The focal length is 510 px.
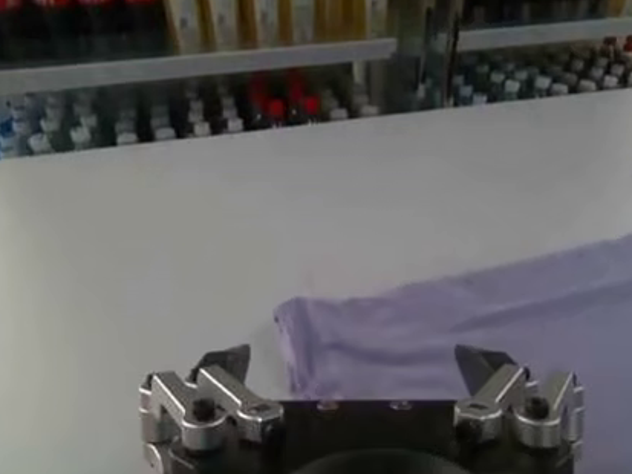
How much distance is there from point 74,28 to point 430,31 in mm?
631

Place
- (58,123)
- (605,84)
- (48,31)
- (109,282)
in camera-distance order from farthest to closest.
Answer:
(605,84), (58,123), (48,31), (109,282)

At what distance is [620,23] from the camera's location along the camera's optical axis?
110.4 centimetres

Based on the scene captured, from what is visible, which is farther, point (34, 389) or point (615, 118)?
point (615, 118)

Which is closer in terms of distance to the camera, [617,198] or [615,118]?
[617,198]

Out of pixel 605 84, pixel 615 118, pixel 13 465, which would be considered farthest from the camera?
pixel 605 84

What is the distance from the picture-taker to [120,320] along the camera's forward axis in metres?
0.29

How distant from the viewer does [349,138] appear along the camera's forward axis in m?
0.47

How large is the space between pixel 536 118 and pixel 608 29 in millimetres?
816

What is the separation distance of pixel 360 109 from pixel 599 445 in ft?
3.16

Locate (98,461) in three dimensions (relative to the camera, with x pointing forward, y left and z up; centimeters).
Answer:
(22.4, 9.6, -9.9)

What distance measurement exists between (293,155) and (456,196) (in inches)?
5.83

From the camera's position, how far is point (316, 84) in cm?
118.2

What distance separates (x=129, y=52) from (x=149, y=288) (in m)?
0.74

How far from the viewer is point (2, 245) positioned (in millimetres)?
350

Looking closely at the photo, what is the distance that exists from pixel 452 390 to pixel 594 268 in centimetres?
14.4

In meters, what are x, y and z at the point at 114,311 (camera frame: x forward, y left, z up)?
(0.298, 0.118, -0.043)

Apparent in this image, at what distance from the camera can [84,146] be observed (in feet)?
3.18

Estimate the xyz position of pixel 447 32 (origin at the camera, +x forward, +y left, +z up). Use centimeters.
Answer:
(90.0, -23.7, 36.7)

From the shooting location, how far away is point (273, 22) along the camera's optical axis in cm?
94.0

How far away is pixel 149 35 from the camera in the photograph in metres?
0.91

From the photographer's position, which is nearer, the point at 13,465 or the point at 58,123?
the point at 13,465

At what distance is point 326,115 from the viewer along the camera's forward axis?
1086 millimetres
